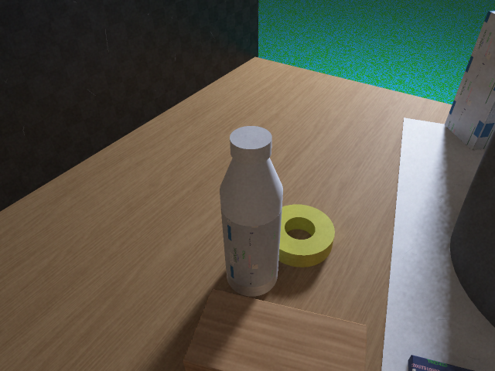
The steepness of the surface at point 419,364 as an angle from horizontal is 0 deg.
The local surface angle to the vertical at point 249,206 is 21 deg.
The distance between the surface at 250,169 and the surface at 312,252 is 14.0 cm.
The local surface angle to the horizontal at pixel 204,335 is 0 deg.
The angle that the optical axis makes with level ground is 41 deg.
